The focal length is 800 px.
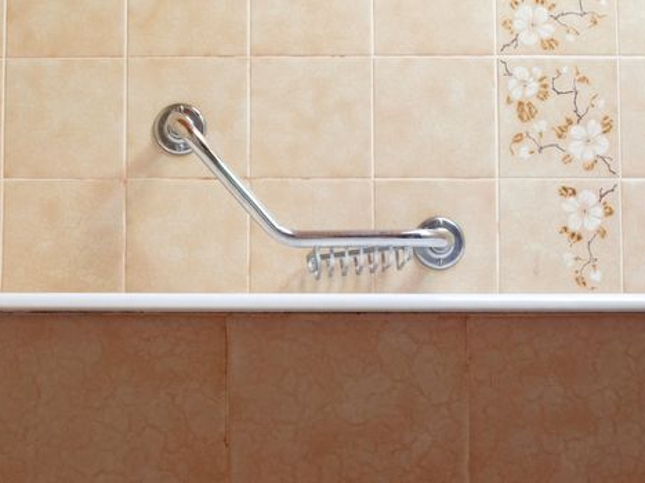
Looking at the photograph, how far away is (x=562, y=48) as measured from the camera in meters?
1.43

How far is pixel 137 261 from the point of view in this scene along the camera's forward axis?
1.42 meters

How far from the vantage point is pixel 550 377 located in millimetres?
677

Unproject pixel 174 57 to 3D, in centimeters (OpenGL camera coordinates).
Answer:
(-26, 33, -142)

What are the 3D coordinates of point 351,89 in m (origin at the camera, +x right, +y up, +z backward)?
(0.05, 0.27, -1.42)

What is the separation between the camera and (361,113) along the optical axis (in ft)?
4.67

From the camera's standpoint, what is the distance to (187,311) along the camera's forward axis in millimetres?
677

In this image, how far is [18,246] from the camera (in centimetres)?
142

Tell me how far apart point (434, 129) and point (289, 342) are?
83cm

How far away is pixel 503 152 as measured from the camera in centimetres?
142

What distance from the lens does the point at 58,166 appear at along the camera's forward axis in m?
1.42

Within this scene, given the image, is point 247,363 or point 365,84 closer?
point 247,363

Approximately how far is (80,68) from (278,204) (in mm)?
430

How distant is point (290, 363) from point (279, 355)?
1 centimetres

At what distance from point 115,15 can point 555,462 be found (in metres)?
1.11

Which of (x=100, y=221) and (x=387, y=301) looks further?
(x=100, y=221)

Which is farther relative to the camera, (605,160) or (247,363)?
(605,160)

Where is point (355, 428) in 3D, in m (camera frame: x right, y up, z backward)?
(0.03, -0.16, -0.67)

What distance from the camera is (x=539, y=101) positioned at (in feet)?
4.69

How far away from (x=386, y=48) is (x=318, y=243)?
40 centimetres

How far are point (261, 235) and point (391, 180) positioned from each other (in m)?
0.25
